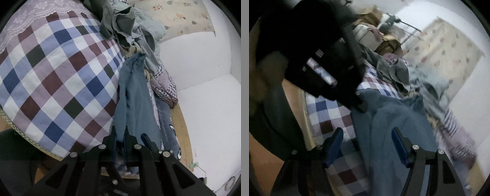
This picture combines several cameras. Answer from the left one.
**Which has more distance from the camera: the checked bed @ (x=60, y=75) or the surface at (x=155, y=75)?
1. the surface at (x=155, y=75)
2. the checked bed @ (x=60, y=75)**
1.

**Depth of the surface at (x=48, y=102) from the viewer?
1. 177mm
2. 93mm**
2.

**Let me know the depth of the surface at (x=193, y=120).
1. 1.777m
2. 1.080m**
2.

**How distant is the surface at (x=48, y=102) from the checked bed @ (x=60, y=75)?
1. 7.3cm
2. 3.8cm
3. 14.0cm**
2.

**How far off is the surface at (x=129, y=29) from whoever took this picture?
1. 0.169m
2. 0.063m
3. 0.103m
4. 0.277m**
4.

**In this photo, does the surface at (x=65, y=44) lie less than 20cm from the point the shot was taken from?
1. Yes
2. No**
1.

